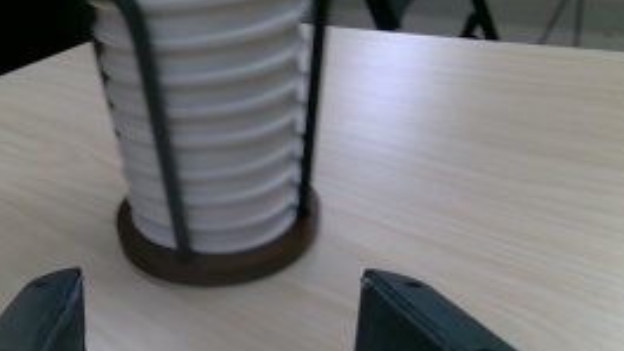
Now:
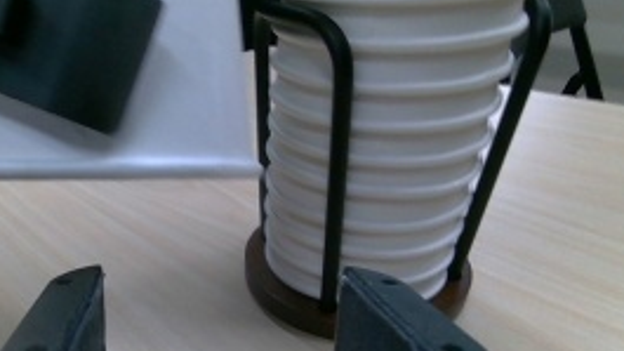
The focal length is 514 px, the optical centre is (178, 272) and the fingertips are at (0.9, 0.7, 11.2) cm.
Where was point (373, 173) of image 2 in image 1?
[194, 124]
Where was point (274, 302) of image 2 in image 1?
[143, 259]
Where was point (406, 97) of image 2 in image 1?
[205, 49]
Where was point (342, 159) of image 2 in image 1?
[161, 114]
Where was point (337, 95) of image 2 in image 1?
[140, 54]
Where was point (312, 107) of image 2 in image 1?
[126, 68]
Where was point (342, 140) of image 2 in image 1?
[155, 96]
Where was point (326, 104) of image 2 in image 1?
[134, 64]
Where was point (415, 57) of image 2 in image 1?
[204, 10]
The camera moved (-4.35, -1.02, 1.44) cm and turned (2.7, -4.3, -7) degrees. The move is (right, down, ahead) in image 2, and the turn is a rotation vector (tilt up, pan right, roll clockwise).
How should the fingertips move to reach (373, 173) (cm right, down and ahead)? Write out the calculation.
Match in image 1: (194, 124)
Lens distortion: small
Without the rotation = (194, 124) rotated by (-2.7, 4.3, 7) degrees = (249, 154)
Shift in x = 249 - 373 = -124 px
Pixels from centre = 249 - 178 = 71 px
Depth = (focal length * move right - pixels from centre * move ahead) / shift = (514 * (-4.35) - 71 * 1.44) / (-124) = (-2235.9 - 102.24) / (-124) = -2338.14 / (-124) = 18.9 cm
Right of the camera = (x - centre x) * depth / focal length = (373 - 178) * 18.9 / 514 = 7.2 cm
Down from the camera = (y - centre y) * depth / focal length = (173 - 272) * 18.9 / 514 = -3.6 cm
Offset = (right, down, depth) - fingertips = (7.2, -3.6, 18.9) - (0.9, 0.7, 11.2) = (6.3, -4.3, 7.7) cm
Between the fingers? no
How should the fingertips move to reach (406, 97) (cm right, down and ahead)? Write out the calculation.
Match in image 1: (205, 49)
Lens distortion: small
Without the rotation = (205, 49) rotated by (-2.7, 4.3, 7) degrees = (268, 83)
Shift in x = 268 - 406 = -138 px
Pixels from centre = 268 - 178 = 90 px
Depth = (focal length * move right - pixels from centre * move ahead) / shift = (514 * (-4.35) - 90 * 1.44) / (-138) = (-2235.9 - 129.6) / (-138) = -2365.5 / (-138) = 17.1 cm
Right of the camera = (x - centre x) * depth / focal length = (406 - 178) * 17.1 / 514 = 7.6 cm
Down from the camera = (y - centre y) * depth / focal length = (97 - 272) * 17.1 / 514 = -5.8 cm
Offset = (right, down, depth) - fingertips = (7.6, -5.8, 17.1) - (0.9, 0.7, 11.2) = (6.7, -6.5, 5.9) cm
Between the fingers? no
